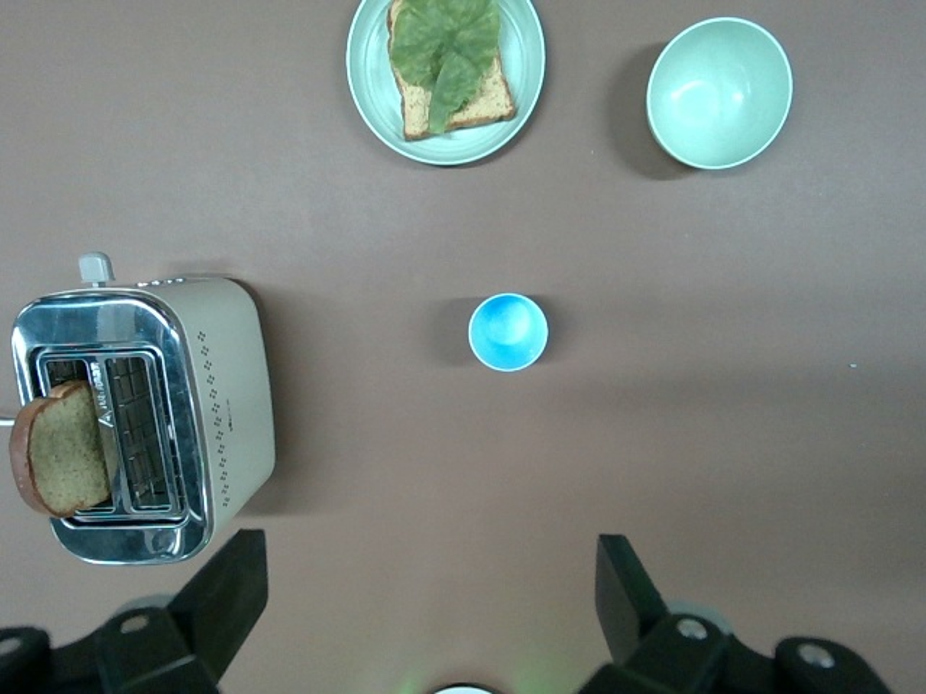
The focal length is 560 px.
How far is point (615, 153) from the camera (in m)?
0.59
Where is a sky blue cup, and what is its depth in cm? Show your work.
Position in the image: (510, 331)
Endpoints: (469, 332), (547, 332)
Span in the image = 547 − 469 = 78 px
Physical span ≈ 8.3 cm
Depth = focal length × physical span ÷ span in the image = 560 × 8.3 ÷ 78 = 59.6 cm
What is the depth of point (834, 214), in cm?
59.4
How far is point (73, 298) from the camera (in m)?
0.46
